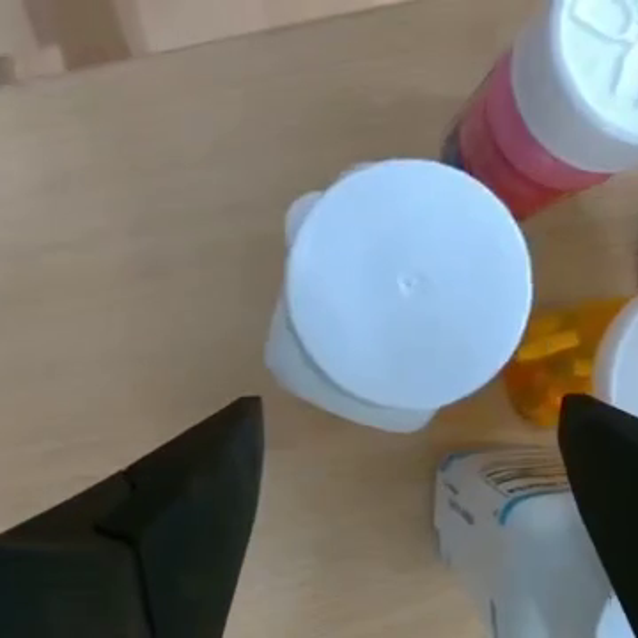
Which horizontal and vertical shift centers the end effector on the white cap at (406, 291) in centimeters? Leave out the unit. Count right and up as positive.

(-0.4, 2.8)

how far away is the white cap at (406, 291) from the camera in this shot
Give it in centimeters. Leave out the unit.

9.0

